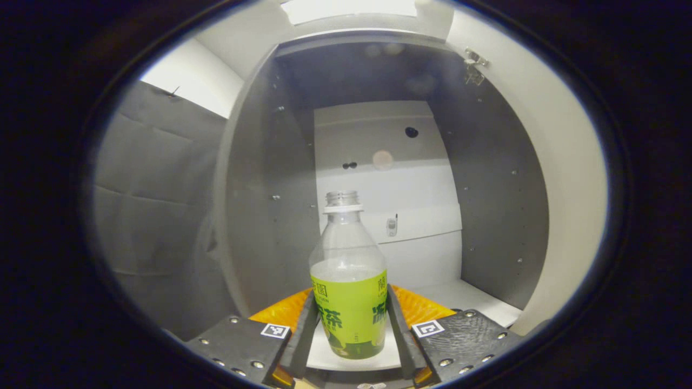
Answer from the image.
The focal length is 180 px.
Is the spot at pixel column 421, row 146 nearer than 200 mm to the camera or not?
No.
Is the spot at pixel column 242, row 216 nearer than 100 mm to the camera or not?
No.
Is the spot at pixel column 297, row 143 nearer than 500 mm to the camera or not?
Yes.
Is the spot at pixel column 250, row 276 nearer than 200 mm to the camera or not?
Yes.
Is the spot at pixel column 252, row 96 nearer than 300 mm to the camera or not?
Yes.
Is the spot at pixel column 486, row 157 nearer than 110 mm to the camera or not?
No.
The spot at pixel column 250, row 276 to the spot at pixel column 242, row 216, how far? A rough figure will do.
68 mm.
